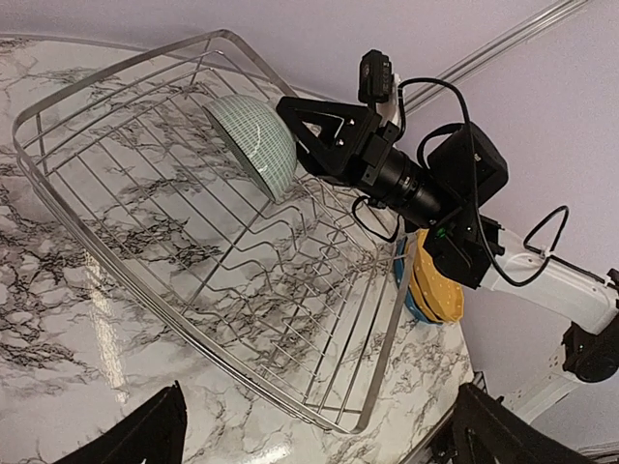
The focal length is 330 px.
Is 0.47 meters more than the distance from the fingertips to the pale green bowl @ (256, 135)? Yes.
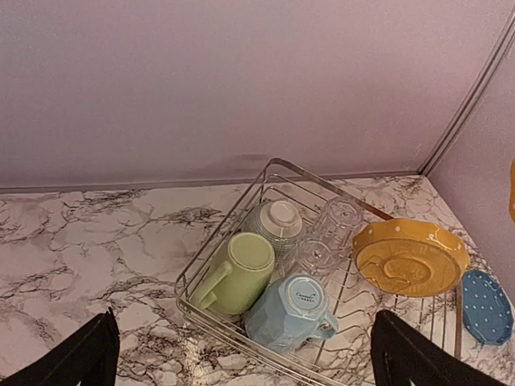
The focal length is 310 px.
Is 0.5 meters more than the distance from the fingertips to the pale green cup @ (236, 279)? Yes.
